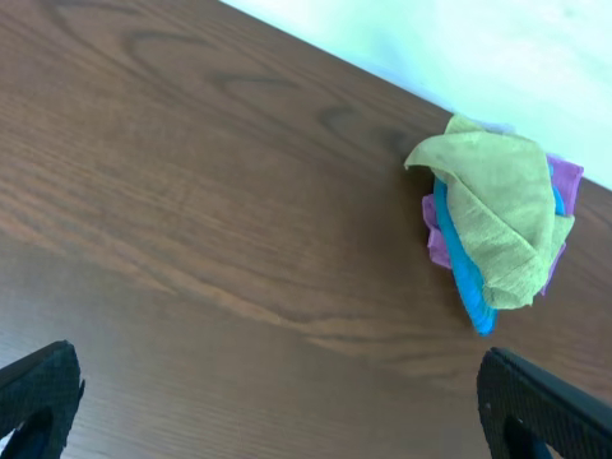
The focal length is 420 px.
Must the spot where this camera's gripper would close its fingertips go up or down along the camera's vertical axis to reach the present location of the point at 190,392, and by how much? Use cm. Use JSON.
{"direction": "down", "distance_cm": 12.1}

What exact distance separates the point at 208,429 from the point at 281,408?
7.3cm

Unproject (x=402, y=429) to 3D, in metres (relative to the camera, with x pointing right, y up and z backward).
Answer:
(0.102, -0.214, -0.452)

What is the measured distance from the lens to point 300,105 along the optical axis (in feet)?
1.65

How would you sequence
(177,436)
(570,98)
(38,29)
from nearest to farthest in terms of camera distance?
(177,436) → (38,29) → (570,98)

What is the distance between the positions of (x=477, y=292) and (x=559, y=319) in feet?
0.51

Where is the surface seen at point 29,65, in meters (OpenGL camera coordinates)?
(-0.286, 0.170, -0.404)

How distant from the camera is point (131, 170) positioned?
416mm

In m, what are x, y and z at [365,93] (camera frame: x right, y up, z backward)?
(0.075, 0.175, -0.539)

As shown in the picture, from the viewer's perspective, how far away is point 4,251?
0.36 meters

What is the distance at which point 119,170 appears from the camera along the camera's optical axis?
411 mm

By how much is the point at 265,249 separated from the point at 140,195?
0.14 m

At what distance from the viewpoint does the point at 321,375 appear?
1.427 ft

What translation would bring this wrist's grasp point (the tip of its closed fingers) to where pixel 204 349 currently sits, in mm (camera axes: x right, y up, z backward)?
(-92, -84, -306)

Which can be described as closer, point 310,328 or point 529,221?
point 310,328

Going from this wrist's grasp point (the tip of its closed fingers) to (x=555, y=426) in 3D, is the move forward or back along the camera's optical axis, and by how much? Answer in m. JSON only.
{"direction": "back", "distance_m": 0.021}

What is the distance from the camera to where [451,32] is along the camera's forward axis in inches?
19.79

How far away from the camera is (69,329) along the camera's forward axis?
1.194ft

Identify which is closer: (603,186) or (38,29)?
(38,29)

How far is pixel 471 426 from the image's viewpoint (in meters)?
0.48

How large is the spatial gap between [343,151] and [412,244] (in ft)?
0.46

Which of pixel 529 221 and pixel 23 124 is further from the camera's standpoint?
pixel 529 221

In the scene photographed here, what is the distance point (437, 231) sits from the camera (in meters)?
0.50

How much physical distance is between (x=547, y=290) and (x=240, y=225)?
41.4 centimetres

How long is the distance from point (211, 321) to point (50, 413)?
1.102ft

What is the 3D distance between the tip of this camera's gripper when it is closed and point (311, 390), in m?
0.36

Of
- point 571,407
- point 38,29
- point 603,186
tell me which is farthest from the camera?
point 603,186
